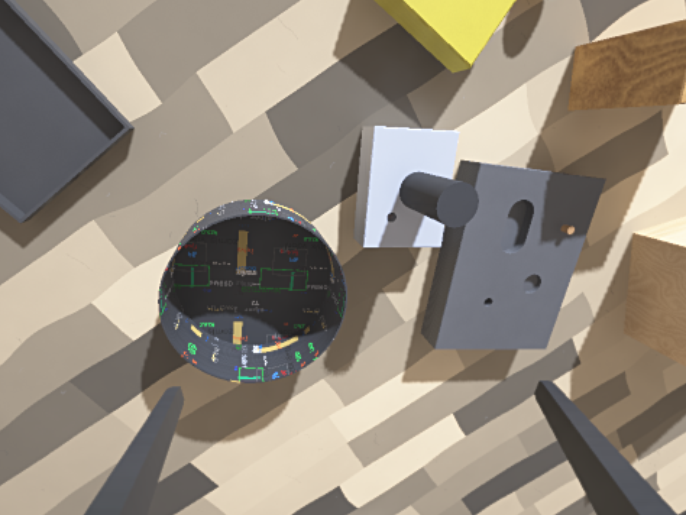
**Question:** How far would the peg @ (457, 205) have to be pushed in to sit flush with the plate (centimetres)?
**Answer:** 5

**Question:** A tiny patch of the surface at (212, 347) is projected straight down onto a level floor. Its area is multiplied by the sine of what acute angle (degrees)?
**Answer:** 0

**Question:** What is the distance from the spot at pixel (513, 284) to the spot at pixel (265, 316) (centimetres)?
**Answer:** 19

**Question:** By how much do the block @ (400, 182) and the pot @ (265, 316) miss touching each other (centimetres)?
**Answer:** 2

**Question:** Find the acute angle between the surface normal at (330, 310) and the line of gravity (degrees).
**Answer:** 90

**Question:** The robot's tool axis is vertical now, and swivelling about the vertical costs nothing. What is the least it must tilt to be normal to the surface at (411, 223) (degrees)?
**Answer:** 0

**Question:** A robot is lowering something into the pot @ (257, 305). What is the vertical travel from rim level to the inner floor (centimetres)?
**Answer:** 5

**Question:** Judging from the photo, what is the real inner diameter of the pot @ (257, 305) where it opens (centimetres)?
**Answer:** 11

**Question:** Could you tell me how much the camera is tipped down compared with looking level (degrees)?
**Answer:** 66

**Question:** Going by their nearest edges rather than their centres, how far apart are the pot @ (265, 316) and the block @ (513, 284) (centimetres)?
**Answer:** 8

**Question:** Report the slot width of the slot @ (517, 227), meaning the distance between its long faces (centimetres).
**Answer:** 2

